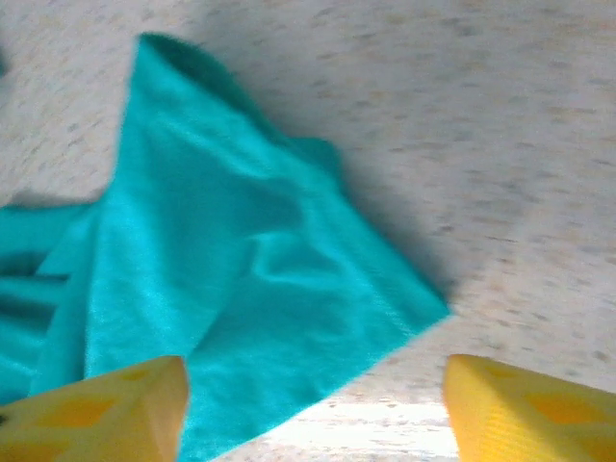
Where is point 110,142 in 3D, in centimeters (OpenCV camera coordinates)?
(-10.8, -5.0, 20.2)

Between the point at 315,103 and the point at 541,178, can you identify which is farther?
the point at 315,103

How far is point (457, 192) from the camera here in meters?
0.136

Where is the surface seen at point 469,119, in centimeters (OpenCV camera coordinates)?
(5.6, -4.0, 13.1)

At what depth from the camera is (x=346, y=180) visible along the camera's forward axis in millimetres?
152

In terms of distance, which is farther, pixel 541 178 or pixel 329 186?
pixel 329 186

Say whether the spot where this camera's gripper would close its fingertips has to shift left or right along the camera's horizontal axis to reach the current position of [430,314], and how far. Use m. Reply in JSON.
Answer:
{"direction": "right", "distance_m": 0.044}

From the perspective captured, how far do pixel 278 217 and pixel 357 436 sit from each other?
0.101 m

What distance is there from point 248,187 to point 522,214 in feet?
0.332

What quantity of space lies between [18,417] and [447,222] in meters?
0.130

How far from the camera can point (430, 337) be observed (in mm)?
146

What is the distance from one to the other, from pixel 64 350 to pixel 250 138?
14.7cm

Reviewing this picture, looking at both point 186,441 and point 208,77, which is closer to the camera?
point 208,77

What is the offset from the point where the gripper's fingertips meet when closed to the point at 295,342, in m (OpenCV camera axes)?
(-0.008, 0.011, 0.069)

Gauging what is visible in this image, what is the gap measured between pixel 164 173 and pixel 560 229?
0.144 meters

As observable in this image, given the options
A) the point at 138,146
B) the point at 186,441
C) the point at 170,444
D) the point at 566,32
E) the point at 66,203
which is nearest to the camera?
the point at 170,444

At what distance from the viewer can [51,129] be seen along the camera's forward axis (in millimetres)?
220

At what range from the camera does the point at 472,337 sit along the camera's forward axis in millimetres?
139

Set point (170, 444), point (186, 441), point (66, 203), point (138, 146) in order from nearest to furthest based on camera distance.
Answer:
point (170, 444)
point (138, 146)
point (186, 441)
point (66, 203)

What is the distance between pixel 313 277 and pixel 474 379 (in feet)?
0.287

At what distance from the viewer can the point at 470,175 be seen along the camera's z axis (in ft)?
0.438

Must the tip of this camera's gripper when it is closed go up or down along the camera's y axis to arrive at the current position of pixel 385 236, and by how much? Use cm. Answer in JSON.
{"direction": "up", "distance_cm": 3.4}

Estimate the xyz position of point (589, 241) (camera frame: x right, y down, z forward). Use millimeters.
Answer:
(91, 2, 121)

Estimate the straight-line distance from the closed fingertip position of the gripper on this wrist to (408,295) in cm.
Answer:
6.1

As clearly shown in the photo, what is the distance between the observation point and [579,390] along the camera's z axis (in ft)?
0.231

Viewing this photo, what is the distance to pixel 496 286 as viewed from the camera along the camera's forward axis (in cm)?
13.4

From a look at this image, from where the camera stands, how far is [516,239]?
0.426 feet
